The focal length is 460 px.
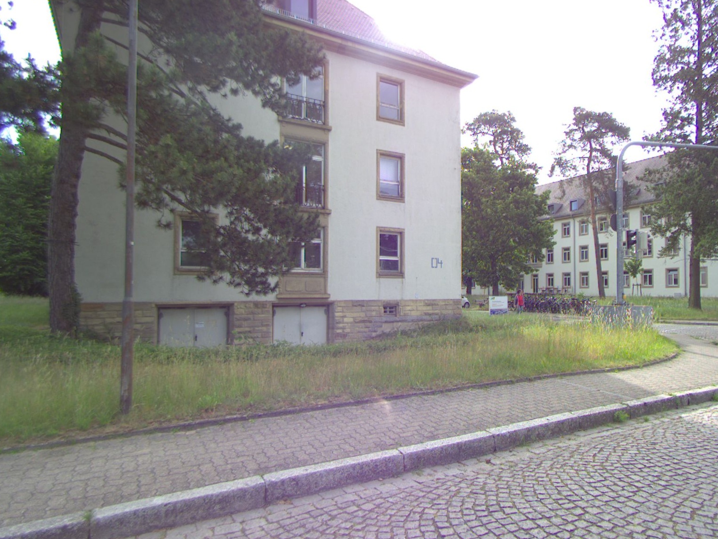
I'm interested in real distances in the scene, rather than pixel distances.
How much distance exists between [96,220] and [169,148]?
1038cm

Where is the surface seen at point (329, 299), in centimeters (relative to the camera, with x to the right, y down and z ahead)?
(-126, 127, 2015)

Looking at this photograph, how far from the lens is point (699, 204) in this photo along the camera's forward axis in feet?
78.2

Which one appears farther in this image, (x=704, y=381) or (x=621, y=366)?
(x=621, y=366)

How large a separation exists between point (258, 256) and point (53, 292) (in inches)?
232

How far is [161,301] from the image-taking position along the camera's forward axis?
1724cm

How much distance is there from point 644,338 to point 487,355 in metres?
6.21

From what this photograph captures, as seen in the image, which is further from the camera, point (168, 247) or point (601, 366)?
point (168, 247)

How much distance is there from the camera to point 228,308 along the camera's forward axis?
1836cm

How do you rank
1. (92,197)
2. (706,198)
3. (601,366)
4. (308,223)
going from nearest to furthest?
(601,366) < (308,223) < (92,197) < (706,198)

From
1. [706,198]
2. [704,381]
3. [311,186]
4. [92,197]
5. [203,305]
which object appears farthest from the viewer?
[706,198]

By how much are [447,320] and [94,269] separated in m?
13.9

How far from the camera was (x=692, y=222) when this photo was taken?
2788 centimetres

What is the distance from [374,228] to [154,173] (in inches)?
546

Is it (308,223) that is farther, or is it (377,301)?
(377,301)

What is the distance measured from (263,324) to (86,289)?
6090mm

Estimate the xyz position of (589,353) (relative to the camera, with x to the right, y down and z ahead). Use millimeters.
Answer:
(4660, 1618, 8991)

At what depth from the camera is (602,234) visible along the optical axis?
193 feet

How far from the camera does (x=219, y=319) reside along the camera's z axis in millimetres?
18431

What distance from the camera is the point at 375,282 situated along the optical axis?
21.1m

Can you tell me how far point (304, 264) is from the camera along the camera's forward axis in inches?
781

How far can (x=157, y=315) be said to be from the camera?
17.5m

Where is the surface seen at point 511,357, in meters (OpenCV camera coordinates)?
(2.65, 1.47, 7.84)
